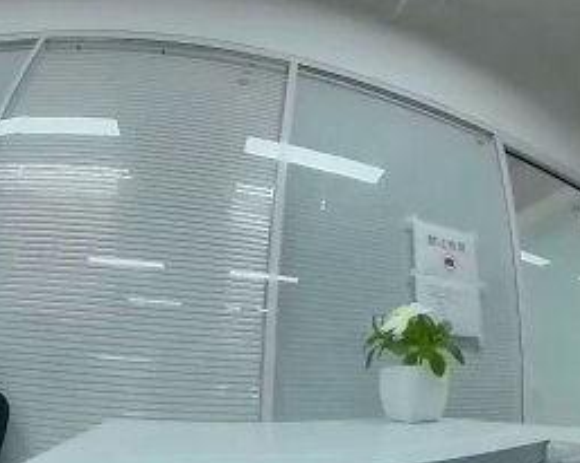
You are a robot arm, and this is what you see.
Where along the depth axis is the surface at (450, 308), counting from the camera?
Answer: about 4.0 feet
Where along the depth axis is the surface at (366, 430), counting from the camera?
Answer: about 0.9 feet
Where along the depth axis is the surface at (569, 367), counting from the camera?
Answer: about 4.5 feet
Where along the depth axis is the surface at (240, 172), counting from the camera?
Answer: about 4.1 feet
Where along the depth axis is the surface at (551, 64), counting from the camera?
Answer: about 7.7 feet
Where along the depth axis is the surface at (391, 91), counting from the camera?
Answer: about 5.4 feet
